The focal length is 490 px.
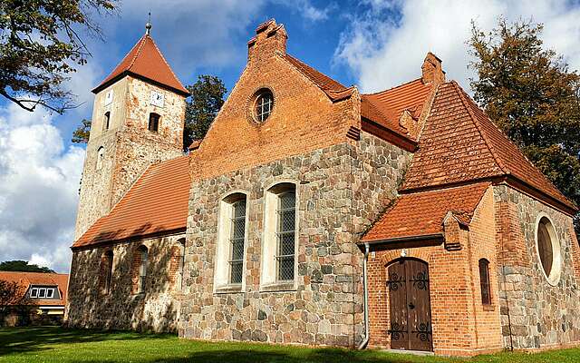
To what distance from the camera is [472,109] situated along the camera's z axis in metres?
15.8

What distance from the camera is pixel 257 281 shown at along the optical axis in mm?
13898

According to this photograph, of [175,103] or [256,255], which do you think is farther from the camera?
[175,103]

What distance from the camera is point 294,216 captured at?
14.0 meters

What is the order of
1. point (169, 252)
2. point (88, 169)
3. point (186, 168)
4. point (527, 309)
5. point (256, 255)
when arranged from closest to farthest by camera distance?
point (527, 309) < point (256, 255) < point (169, 252) < point (186, 168) < point (88, 169)

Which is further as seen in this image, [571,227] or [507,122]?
[507,122]

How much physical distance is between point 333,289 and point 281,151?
14.8 ft

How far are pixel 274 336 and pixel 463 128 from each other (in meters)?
8.08

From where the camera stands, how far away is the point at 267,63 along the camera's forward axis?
15703 millimetres

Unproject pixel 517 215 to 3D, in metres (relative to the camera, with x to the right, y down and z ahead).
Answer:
(5.82, 0.87, 12.56)

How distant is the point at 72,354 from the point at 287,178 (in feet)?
22.9

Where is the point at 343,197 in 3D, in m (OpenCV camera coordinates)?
(1.38, 0.41, 12.51)

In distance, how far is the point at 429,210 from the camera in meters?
12.4

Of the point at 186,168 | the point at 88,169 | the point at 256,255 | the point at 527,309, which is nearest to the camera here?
the point at 527,309

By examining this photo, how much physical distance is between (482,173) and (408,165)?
8.52ft

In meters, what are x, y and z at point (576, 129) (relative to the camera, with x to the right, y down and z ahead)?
(12.43, -2.26, 21.22)

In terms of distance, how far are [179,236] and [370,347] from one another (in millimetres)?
10603

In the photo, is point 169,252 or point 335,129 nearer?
point 335,129

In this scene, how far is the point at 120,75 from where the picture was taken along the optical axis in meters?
29.0

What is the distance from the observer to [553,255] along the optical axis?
1459 cm

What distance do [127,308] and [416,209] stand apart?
46.5ft

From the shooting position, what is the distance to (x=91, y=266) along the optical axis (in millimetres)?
24312

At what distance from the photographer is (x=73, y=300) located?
2486 centimetres
